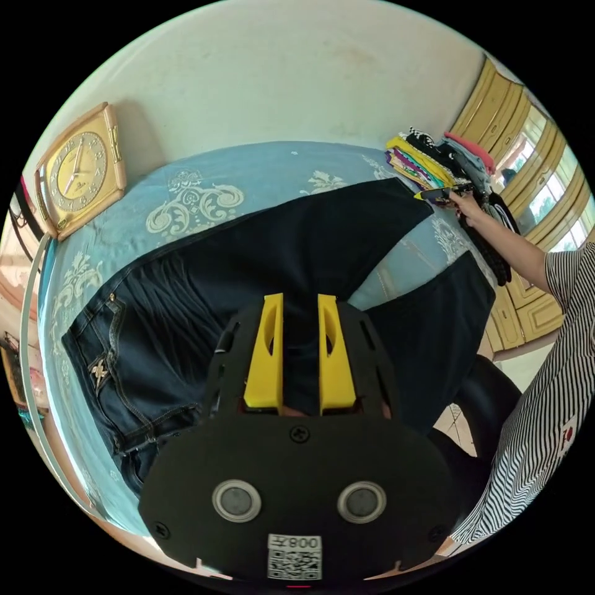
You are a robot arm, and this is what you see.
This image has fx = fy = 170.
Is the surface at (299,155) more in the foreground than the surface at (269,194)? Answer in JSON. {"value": false}
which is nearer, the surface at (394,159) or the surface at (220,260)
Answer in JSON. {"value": "surface at (220,260)"}
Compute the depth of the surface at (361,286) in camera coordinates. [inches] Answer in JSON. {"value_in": 15.1}
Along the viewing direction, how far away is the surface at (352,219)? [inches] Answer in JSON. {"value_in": 17.7}
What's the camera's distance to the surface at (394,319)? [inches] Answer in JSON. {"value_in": 13.9}
